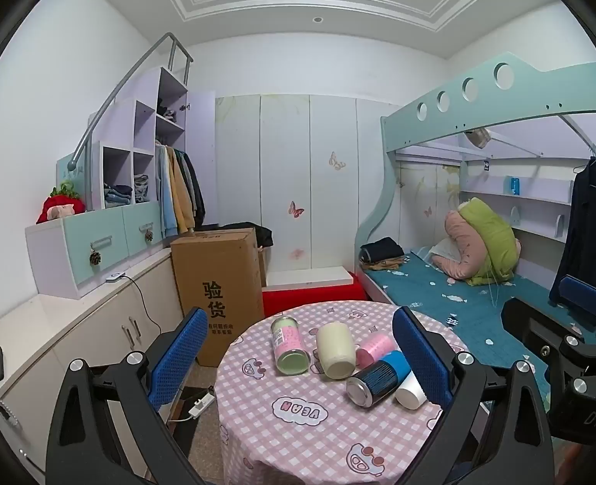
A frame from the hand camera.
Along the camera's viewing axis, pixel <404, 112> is 136.7 cm out.
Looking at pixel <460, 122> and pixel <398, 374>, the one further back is pixel <460, 122>.
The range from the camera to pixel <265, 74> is 161.6 cm.
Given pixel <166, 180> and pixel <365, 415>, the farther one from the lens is pixel <166, 180>.
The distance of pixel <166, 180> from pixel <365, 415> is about 142.3 cm.
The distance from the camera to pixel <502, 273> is 114.5 cm.
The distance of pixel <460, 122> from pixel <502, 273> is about 103.3 cm.
